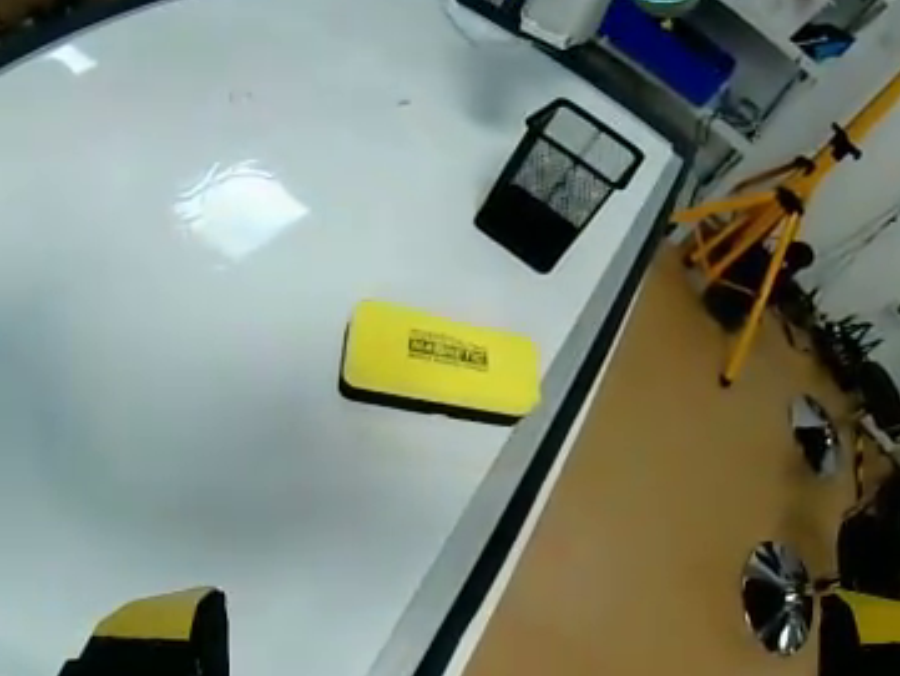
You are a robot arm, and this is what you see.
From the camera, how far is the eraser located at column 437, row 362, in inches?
10.9
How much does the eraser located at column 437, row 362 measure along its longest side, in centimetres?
10.9
